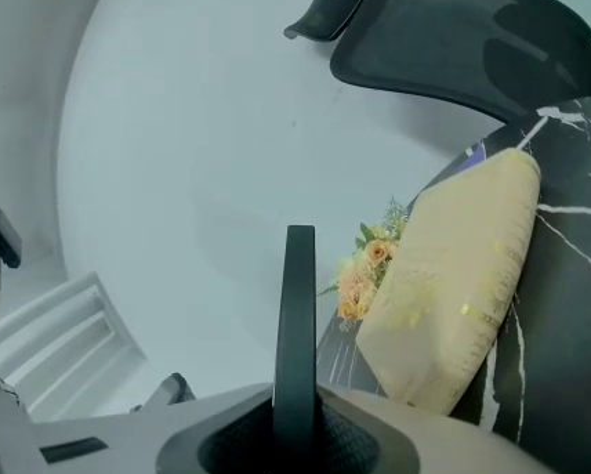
Tell me how far into the scene point [133, 336] sits, measured from the camera.
From the viewpoint of this photo, point [133, 336] is 43.0 in away.
i need the depth for point [385, 169]
The range from the camera to point [385, 169] is 22.4 in.
Give the 3D distance separating point [341, 125] and point [133, 336].
Taking depth into account, point [341, 125] and point [133, 336] are 64.6 in apart.
Can you see whether point [341, 125] or point [439, 393] is farther from the camera?
Of point [341, 125] and point [439, 393], the more distant from the viewpoint is point [341, 125].
